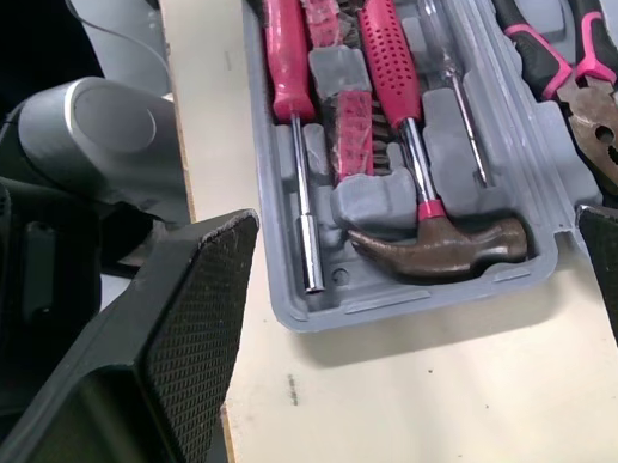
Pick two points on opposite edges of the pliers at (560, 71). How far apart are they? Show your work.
Actual size ≈ 4.9 cm
Edge pixels: (529, 86), (614, 47)
Apparent size = sqrt((614 - 529)^2 + (86 - 47)^2) = 94 px
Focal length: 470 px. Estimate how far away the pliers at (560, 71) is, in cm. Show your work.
Distance = focal length * actual size / apparent size = 470 * 4.9 / 94 = 24.5 cm
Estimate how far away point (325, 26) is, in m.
0.26
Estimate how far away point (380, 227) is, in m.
0.21
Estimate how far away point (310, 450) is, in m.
0.18
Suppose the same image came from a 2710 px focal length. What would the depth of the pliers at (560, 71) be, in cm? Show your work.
Distance = focal length * actual size / apparent size = 2710 * 4.9 / 94 = 141.3 cm
